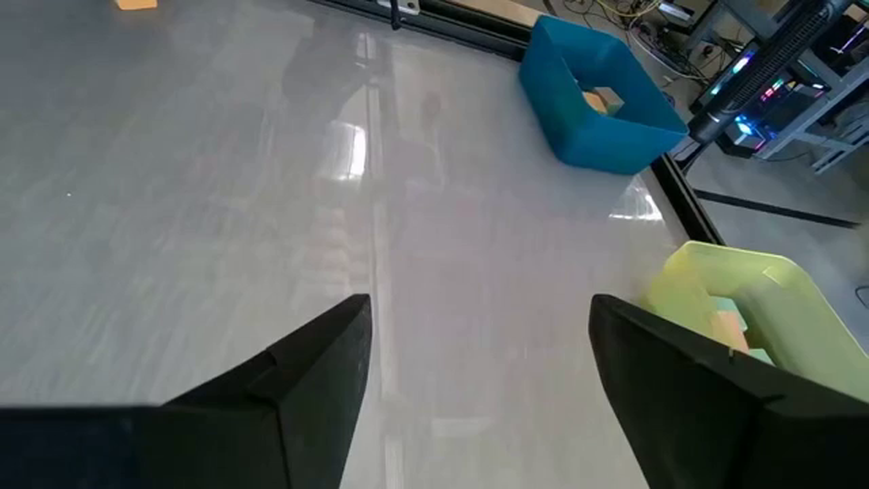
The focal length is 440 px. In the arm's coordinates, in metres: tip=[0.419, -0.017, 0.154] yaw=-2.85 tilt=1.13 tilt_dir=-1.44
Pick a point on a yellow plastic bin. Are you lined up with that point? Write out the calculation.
Yellow plastic bin: at (797, 328)
Spot straight below the gripper: (353, 482)
Error right in the image: about 0.326 m
Error up in the image: about 0.126 m
Image right, in the arm's axes = (cos(yaw), sin(yaw)) = (cos(-2.85), sin(-2.85)) = (-0.958, -0.287)
Image up, in the arm's axes = (-sin(yaw), cos(yaw)) = (0.287, -0.958)
Move = error right * image right + error up * image up = 0.326 * (-0.958, -0.287) + 0.126 * (0.287, -0.958) = (-0.276, -0.214) m
Target = tip + move = (0.419, -0.017) + (-0.276, -0.214) = (0.143, -0.231) m
Length of the move = sqrt((-0.276)^2 + (-0.214)^2) = 0.349 m
Lined up (within 0.02 m)? 0.349 >= 0.02, so no
